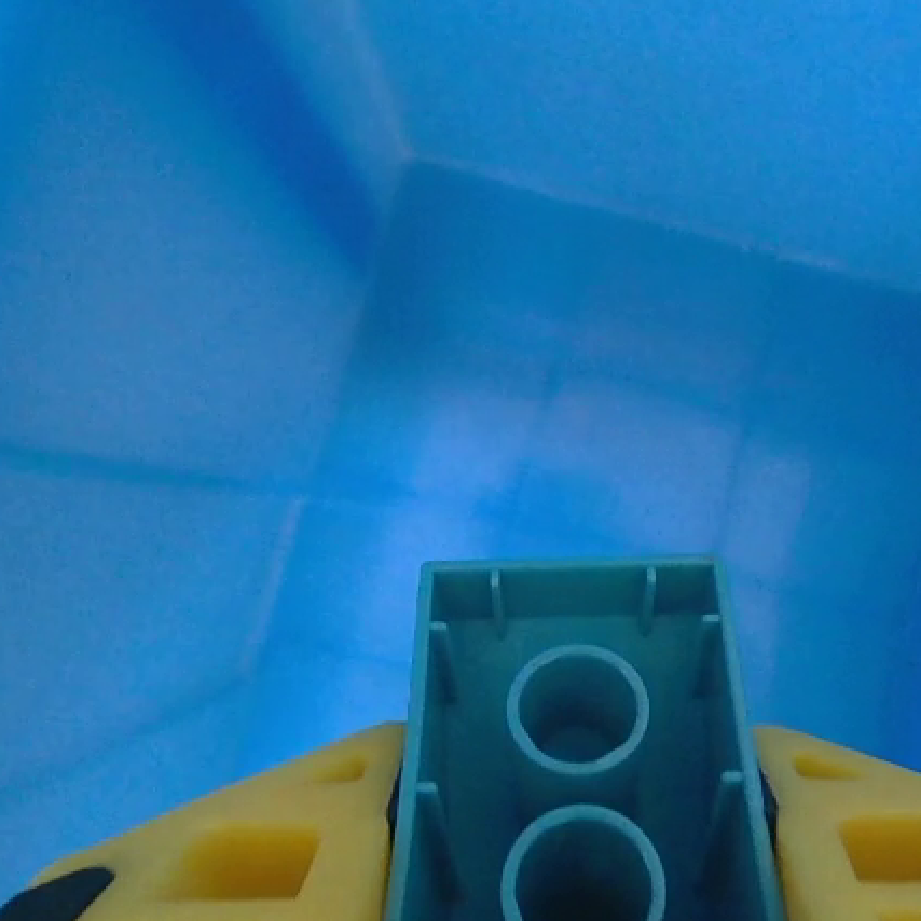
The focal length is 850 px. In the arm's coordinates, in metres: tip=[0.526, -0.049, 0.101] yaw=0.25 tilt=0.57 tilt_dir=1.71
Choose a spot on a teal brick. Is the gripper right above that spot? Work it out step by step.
Teal brick: at (576, 805)
Spot straight below the gripper: (587, 771)
Offset right in the picture ≈ -0.002 m
Offset up in the picture ≈ 0.000 m
Picture right, in the arm's axes = (cos(yaw), sin(yaw)) = (cos(0.25), sin(0.25)) = (0.969, 0.247)
Picture up, in the arm's axes = (-sin(yaw), cos(yaw)) = (-0.247, 0.969)
Move = offset right * picture right + offset up * picture up = -0.002 * (0.969, 0.247) + 0.000 * (-0.247, 0.969) = (-0.002, 0.000) m
Goal = tip + move = (0.526, -0.049) + (-0.002, 0.000) = (0.524, -0.049) m
Length of the move = sqrt((-0.002)^2 + 0.000^2) = 0.002 m
Lined up (within 0.02 m)? 0.002 < 0.02, so yes
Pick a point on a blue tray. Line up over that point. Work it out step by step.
Blue tray: at (637, 372)
Spot straight below the gripper: (587, 771)
Offset right in the picture ≈ 0.017 m
Offset up in the picture ≈ 0.061 m
Picture right, in the arm's axes = (cos(yaw), sin(yaw)) = (cos(0.25), sin(0.25)) = (0.969, 0.247)
Picture up, in the arm's axes = (-sin(yaw), cos(yaw)) = (-0.247, 0.969)
Move = offset right * picture right + offset up * picture up = 0.017 * (0.969, 0.247) + 0.061 * (-0.247, 0.969) = (0.001, 0.063) m
Goal = tip + move = (0.526, -0.049) + (0.001, 0.063) = (0.527, 0.014) m
Length of the move = sqrt(0.001^2 + 0.063^2) = 0.063 m
Already lined up (within 0.02 m)? 0.063 >= 0.02, so no
